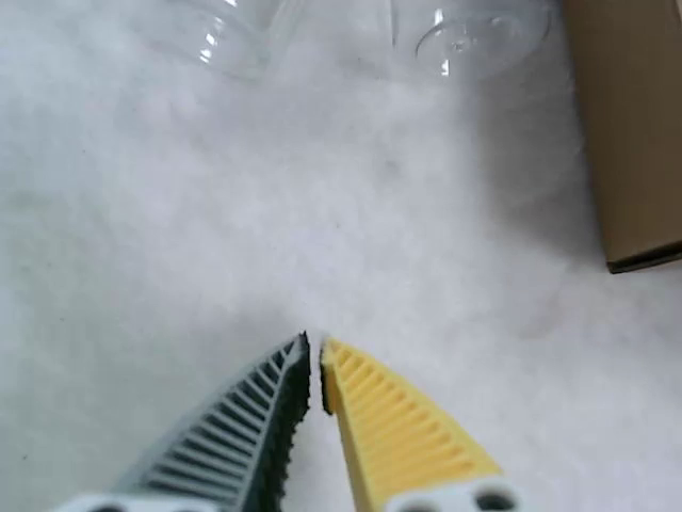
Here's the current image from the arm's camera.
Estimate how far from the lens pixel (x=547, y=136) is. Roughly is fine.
0.17 metres
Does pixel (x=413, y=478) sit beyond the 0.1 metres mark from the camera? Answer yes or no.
no
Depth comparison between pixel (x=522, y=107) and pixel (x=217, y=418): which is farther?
pixel (x=522, y=107)
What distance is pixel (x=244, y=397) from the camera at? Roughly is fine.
0.10 metres
